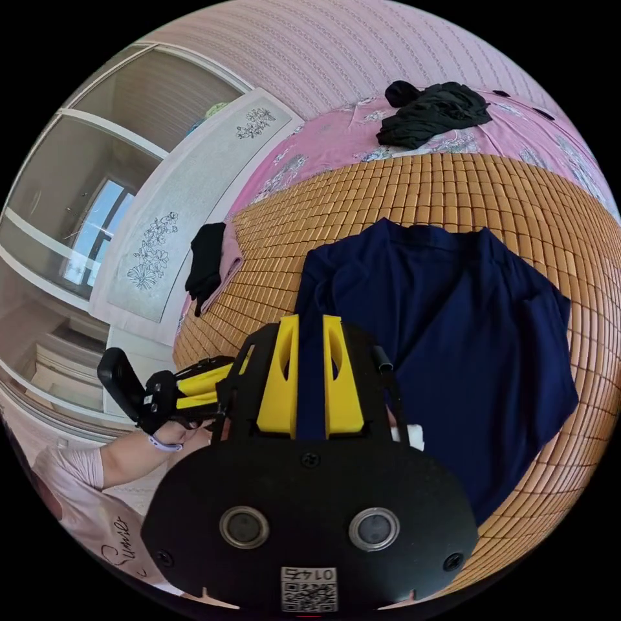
between pixel [284, 272] and pixel [180, 261] which is further from camera Pixel [180, 261] is the farther one.
Give an estimate of the distance between pixel [284, 272] and pixel [257, 291]. Estimated: 79 mm.
Does pixel [314, 411] or pixel [193, 291] sit farther from the camera? Pixel [193, 291] is farther.
